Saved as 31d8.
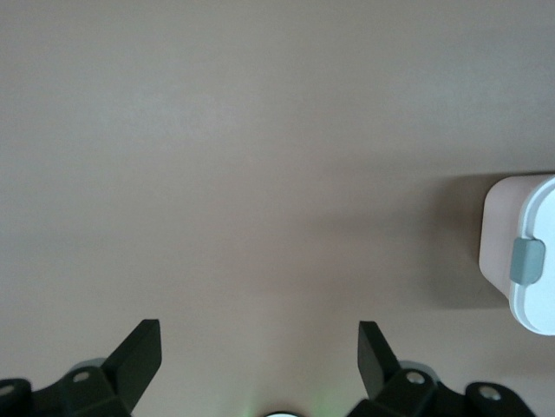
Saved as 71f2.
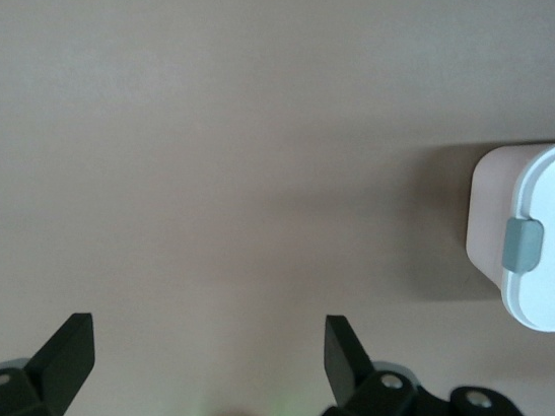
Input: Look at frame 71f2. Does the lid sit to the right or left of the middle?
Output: Right.
